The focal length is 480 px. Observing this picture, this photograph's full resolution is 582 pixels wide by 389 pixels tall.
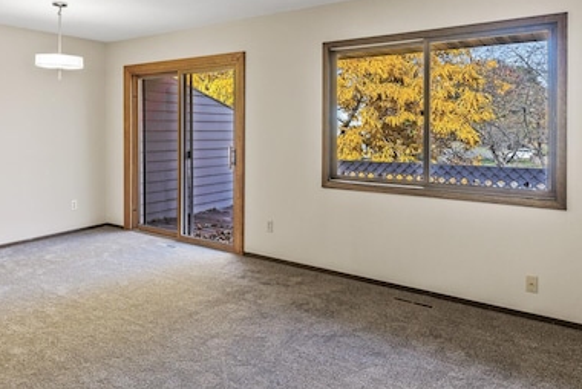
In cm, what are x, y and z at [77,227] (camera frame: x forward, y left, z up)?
(612, 272, -41)

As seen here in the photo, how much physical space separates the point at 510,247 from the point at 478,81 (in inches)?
49.5

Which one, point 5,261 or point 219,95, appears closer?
point 5,261

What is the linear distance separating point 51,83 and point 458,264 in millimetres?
4875

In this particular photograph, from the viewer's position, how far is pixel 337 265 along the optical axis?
4515 millimetres

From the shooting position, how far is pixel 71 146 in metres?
5.90

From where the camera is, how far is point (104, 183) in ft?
21.0

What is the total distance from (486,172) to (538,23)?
1122mm

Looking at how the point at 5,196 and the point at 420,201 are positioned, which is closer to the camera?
the point at 420,201

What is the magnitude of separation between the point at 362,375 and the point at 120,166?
4.57 m

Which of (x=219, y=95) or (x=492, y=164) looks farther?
(x=219, y=95)

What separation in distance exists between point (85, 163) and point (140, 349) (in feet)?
12.6

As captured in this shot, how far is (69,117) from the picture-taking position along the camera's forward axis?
584 centimetres

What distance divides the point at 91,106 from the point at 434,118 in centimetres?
438

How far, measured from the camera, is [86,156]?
6.11 m

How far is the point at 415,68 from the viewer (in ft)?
13.1

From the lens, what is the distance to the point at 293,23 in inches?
178

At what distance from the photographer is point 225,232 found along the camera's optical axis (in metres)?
5.94

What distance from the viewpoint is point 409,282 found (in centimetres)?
410

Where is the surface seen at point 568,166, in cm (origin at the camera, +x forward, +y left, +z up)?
(330, -187, 20)

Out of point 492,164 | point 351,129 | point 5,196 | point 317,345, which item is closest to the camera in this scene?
point 317,345

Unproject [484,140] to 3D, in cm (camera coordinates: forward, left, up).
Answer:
(370, -147, 42)

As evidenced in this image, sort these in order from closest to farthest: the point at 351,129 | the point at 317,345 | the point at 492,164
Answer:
the point at 317,345 < the point at 492,164 < the point at 351,129
